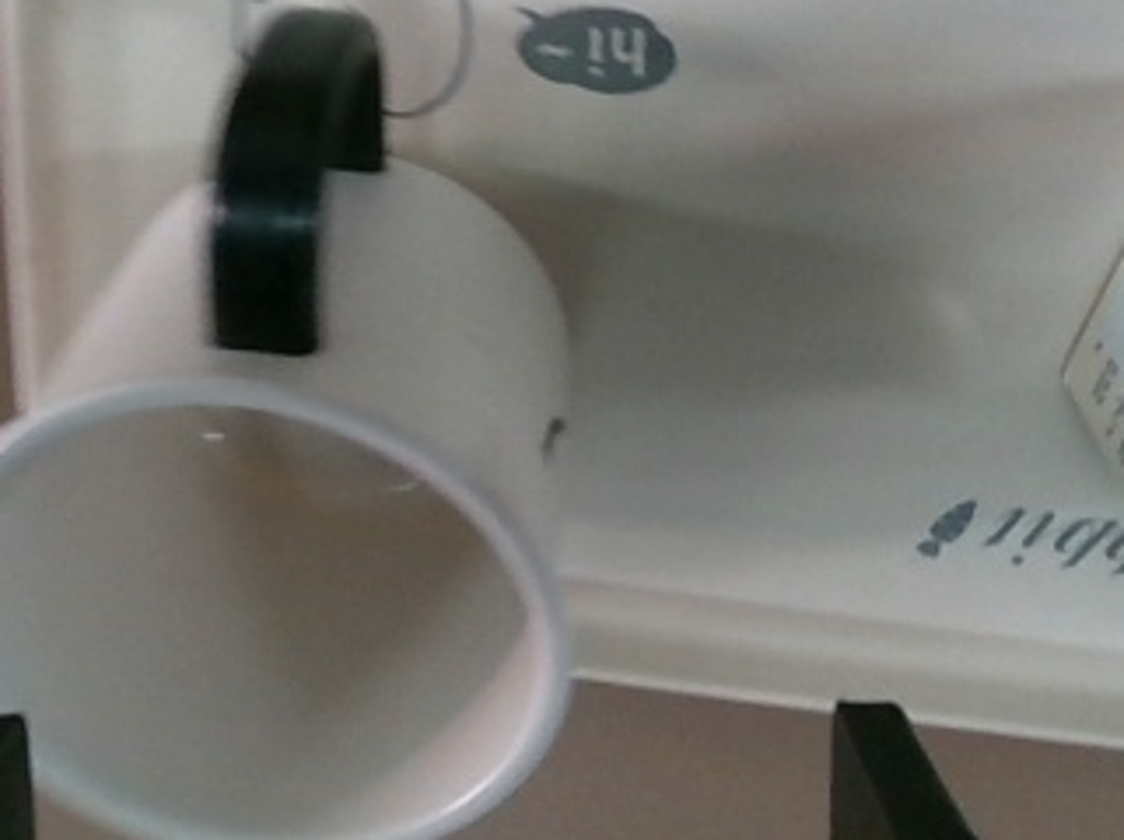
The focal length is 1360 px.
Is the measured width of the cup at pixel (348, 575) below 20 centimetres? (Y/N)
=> Y
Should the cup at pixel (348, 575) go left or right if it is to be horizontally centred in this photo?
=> right
